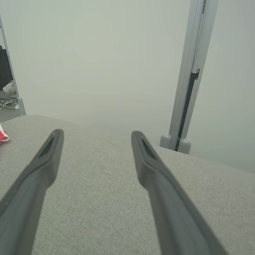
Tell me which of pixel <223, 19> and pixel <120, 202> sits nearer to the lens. Pixel <120, 202>, I think.
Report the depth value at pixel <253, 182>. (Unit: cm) The camera is 35.7 centimetres from pixel <253, 182>.
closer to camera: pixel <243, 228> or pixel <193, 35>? Pretty sure it's pixel <243, 228>.
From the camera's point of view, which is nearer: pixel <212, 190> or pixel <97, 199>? It's pixel <97, 199>.
